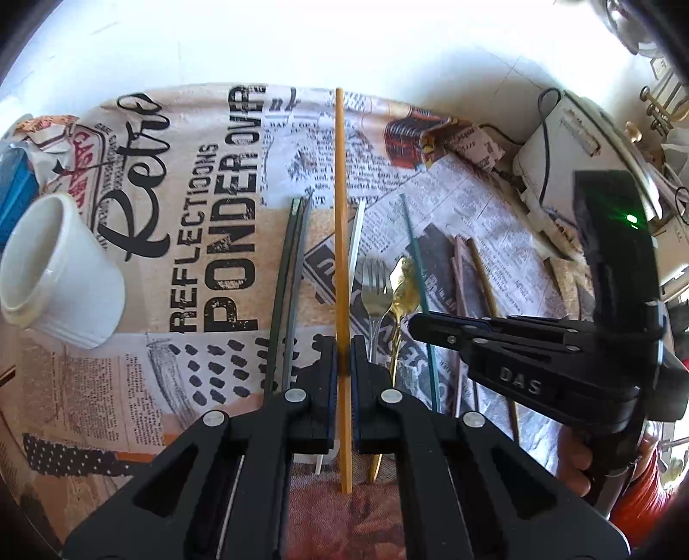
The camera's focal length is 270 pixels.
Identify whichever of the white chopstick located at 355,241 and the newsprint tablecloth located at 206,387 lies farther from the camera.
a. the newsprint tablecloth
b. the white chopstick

b.

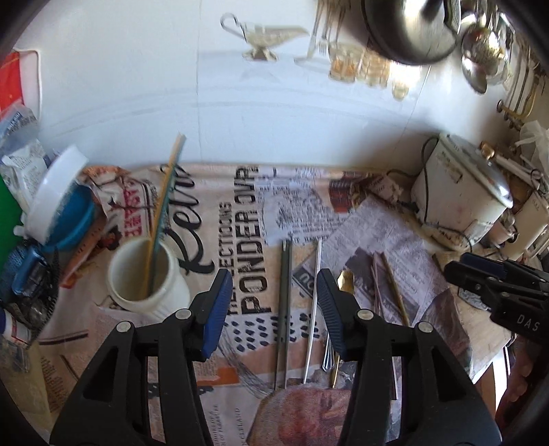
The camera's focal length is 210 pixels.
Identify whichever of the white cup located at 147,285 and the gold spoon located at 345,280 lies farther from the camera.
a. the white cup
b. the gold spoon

b.

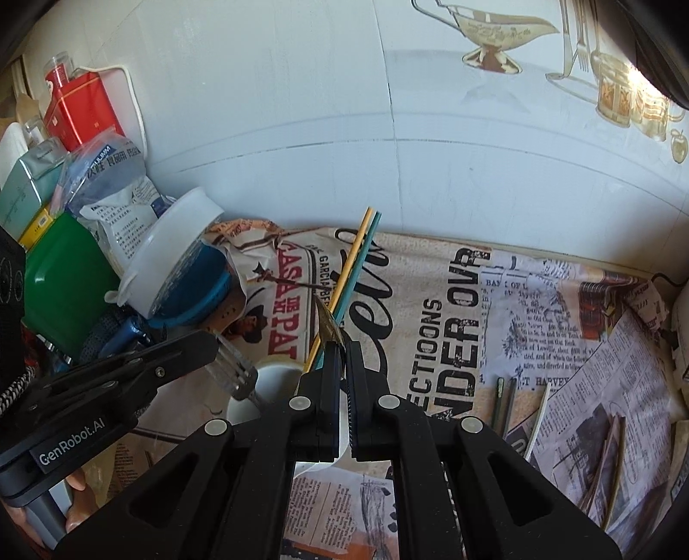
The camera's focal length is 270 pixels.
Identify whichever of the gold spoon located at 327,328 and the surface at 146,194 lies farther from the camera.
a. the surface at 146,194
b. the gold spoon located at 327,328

a.

